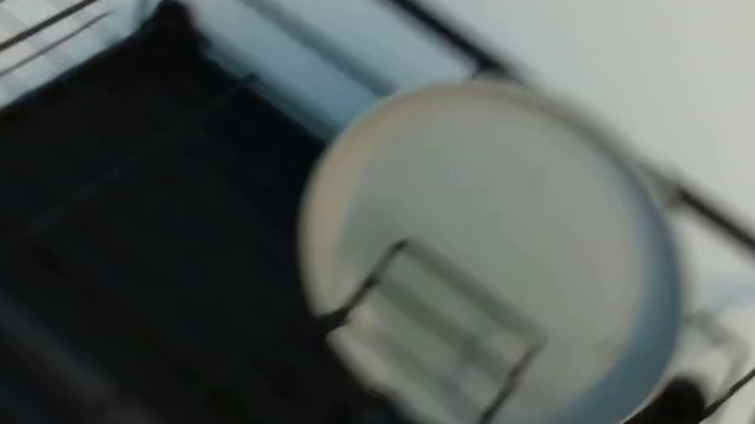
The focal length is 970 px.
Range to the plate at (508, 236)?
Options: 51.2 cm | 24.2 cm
51.2 cm
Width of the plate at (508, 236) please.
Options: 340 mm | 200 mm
200 mm
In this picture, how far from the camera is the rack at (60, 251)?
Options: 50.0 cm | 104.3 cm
50.0 cm
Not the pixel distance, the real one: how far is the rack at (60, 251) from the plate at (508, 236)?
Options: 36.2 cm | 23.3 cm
23.3 cm
